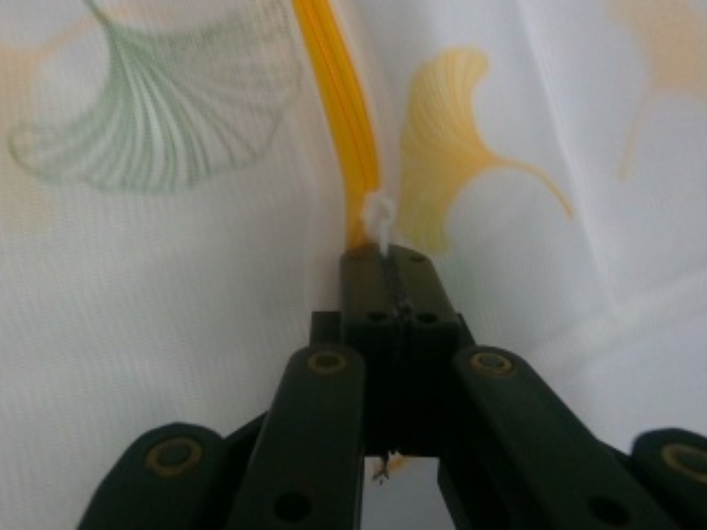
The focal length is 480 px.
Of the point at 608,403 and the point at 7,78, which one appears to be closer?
the point at 7,78

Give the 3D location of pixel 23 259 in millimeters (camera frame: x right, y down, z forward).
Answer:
(-74, -1, 104)

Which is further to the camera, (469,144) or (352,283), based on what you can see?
(469,144)

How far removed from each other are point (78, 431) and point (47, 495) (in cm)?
1.6

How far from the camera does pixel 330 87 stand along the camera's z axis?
10.4 cm

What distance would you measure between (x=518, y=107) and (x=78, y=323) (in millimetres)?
127

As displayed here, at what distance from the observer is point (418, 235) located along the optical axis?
11.8cm

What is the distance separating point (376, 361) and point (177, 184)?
67 millimetres

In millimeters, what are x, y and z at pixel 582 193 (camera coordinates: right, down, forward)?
(67, -21, 143)

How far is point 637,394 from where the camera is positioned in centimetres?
15.0

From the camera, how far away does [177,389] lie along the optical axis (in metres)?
0.11

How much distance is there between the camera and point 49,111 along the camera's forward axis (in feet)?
0.34

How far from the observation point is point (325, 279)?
107 mm

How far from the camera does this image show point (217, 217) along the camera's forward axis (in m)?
0.12

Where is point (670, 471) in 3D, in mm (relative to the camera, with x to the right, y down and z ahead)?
(36, 23, 56)

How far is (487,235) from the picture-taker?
134 mm

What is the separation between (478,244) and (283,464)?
0.315 feet

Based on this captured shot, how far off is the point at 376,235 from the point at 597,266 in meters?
0.08

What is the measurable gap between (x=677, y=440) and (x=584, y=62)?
0.389 ft

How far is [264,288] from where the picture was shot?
12.0 centimetres

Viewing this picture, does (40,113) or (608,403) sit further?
(608,403)
